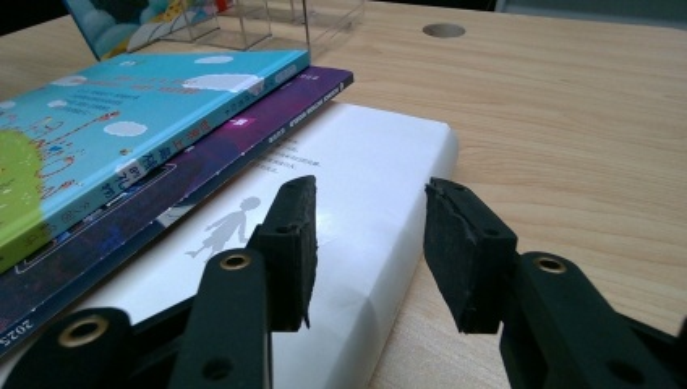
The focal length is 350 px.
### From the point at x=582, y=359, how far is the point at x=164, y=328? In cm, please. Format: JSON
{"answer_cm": 6.8}

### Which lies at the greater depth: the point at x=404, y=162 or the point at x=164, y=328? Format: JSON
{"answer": "point at x=404, y=162"}

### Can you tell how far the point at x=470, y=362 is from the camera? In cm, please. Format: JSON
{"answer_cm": 14.5}

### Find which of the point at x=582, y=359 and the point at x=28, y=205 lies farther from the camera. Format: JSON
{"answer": "point at x=28, y=205"}

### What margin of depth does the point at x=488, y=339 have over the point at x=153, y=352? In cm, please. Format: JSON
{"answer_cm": 8.9}

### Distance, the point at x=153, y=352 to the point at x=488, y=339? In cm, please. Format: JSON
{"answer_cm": 13.6}

